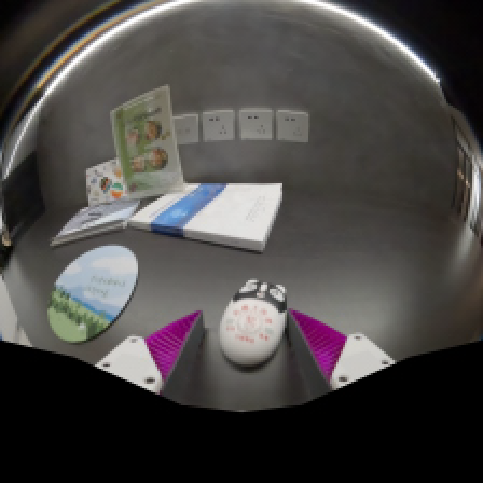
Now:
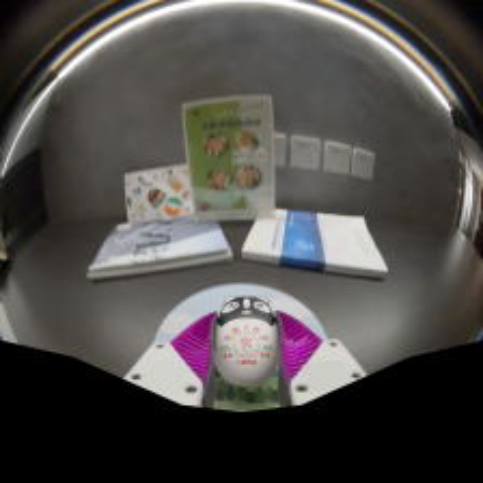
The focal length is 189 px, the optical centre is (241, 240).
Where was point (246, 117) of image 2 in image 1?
[151, 108]
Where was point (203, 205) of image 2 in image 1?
[132, 187]
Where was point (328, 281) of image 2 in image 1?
[185, 248]
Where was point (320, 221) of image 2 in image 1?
[225, 190]
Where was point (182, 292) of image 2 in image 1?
[86, 250]
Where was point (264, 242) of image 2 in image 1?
[149, 212]
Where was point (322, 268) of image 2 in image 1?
[182, 234]
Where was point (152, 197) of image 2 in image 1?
[102, 184]
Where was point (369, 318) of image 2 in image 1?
[193, 291]
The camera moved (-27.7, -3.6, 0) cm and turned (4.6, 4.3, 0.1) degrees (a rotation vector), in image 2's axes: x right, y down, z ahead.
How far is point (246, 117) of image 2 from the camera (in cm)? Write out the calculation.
Same point in image 1: (151, 108)
Lens distortion: too large to triangulate
Estimated depth ≈ 36.4 cm
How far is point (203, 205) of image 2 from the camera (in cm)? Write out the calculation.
Same point in image 1: (132, 187)
Lens distortion: too large to triangulate
Estimated depth ≈ 47.6 cm
